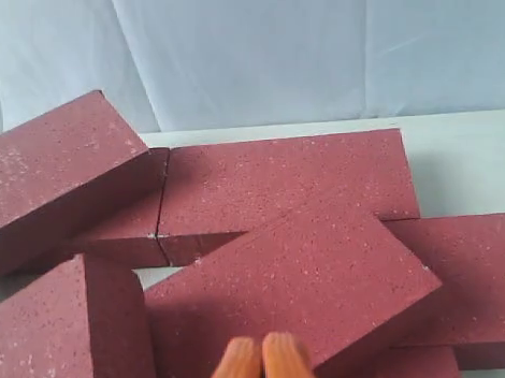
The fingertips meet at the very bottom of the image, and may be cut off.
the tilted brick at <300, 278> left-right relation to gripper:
right
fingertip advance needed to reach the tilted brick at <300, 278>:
24.6cm
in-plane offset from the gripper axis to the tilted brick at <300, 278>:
right: 2.7cm and down: 9.1cm
